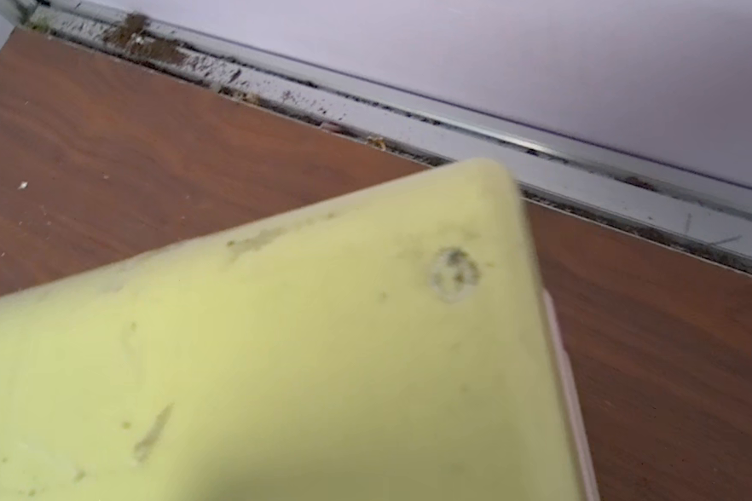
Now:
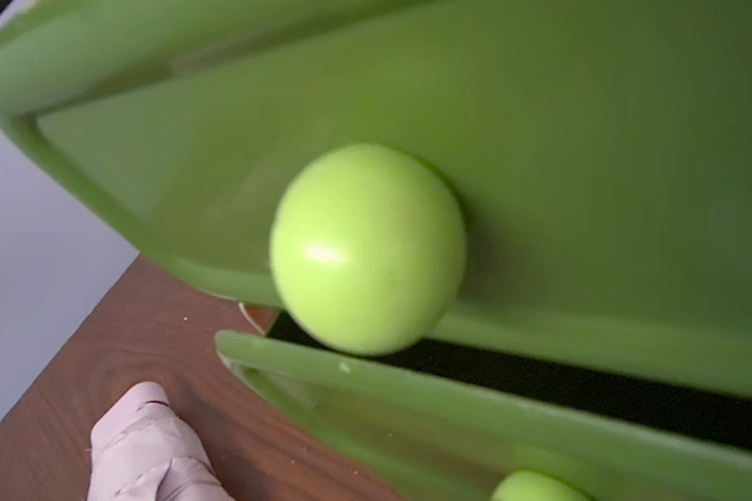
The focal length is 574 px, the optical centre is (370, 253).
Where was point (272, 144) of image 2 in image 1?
out of view
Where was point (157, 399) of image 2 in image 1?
out of view
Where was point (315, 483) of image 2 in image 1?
out of view
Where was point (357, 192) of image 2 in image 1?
out of view
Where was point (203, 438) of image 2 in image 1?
out of view
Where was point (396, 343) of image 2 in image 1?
out of view
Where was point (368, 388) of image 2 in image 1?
out of view
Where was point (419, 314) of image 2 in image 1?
out of view
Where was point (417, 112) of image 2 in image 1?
out of view
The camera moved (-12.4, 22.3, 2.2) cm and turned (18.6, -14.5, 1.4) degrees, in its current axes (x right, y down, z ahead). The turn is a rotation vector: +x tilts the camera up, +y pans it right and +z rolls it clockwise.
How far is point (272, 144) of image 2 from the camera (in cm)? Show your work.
Same point in image 1: out of view, so can't triangulate
Depth: about 8.0 cm
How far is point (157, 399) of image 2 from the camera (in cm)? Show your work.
Same point in image 1: out of view, so can't triangulate
Depth: about 37.6 cm
